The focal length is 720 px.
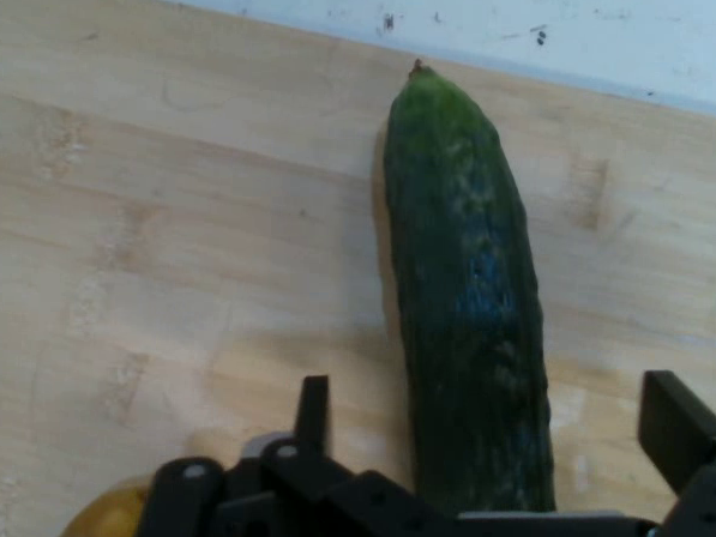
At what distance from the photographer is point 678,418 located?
15.0 cm

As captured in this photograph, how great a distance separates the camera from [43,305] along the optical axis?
0.246m

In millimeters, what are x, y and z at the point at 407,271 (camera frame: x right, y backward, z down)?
(14, -208, 1)

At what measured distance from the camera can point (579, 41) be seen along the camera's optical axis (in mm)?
254

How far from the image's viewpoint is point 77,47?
0.857 ft

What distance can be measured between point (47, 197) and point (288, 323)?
3.76 inches

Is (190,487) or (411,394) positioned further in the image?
(411,394)

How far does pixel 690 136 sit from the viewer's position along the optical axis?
0.245 m

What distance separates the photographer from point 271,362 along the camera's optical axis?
0.782ft

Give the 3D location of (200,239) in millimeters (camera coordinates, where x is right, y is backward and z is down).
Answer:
(-54, -247, -10)

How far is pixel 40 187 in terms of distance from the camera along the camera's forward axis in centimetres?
25.3

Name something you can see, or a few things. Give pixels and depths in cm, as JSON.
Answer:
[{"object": "yellow bump", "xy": [102, 528], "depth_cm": 19.1}, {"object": "cucumber", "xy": [467, 311], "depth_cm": 19.5}]

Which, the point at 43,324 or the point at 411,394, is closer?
the point at 411,394

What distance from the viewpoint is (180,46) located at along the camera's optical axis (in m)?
0.259

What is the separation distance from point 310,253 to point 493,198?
7.0cm

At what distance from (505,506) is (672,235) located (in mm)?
110

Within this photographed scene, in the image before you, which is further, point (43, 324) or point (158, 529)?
point (43, 324)

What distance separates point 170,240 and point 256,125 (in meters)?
0.050
